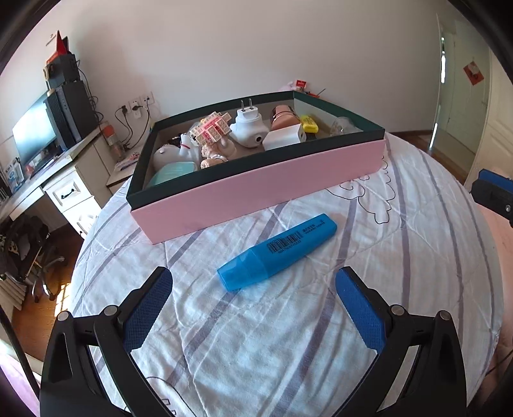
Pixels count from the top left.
**On screen, must the blue highlighter located at (262,261) move down or up to reach the yellow highlighter located at (308,123)?**
Up

**Does the blue highlighter located at (262,261) exceed the width that fits between gripper fingers opened to 1 centimetre? Write 1 for yes and 0 for no.**
1

**To reach the yellow highlighter located at (308,123), which is stationary, would the blue highlighter located at (262,261) move closer to the camera or farther from the camera?**
Farther

